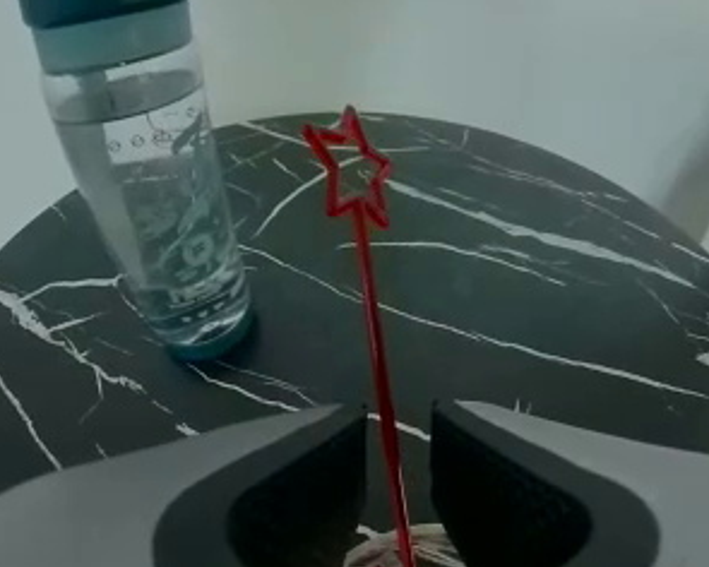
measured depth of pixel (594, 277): 0.297 m
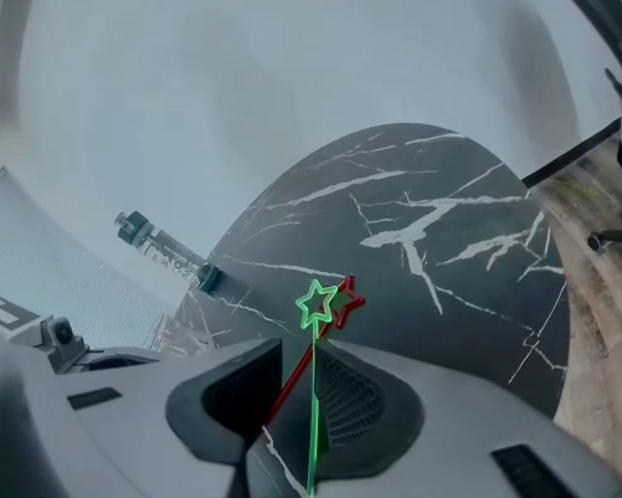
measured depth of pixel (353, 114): 0.522 m
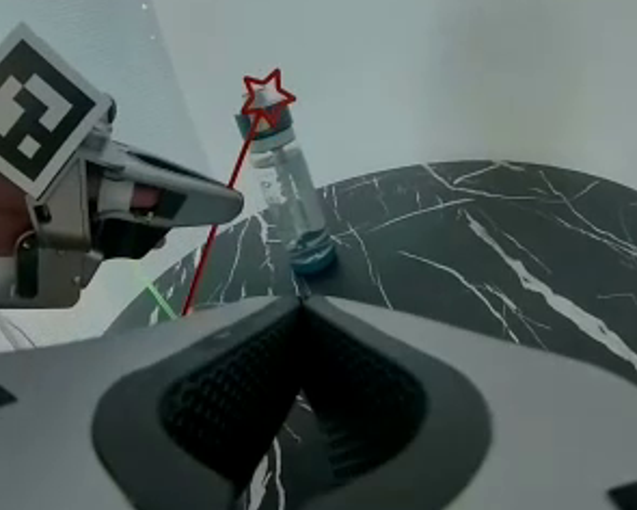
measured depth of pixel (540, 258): 0.351 m
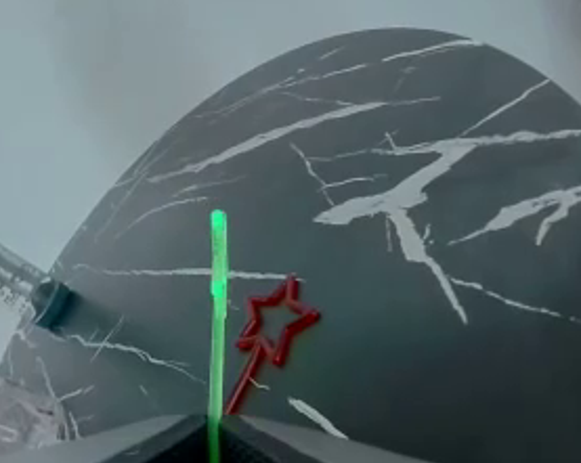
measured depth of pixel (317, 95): 0.291 m
